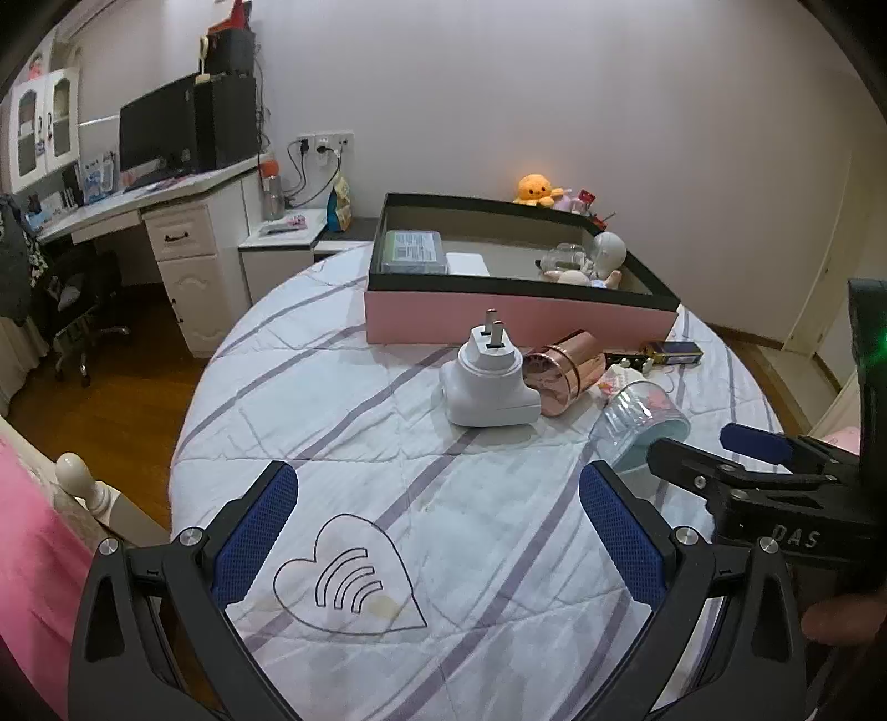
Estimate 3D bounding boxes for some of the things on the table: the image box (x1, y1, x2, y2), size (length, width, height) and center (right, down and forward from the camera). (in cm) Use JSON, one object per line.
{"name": "white plug adapter", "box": [440, 310, 541, 427], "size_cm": [5.7, 3.7, 5.1], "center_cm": [2.8, 1.3, 20.0]}

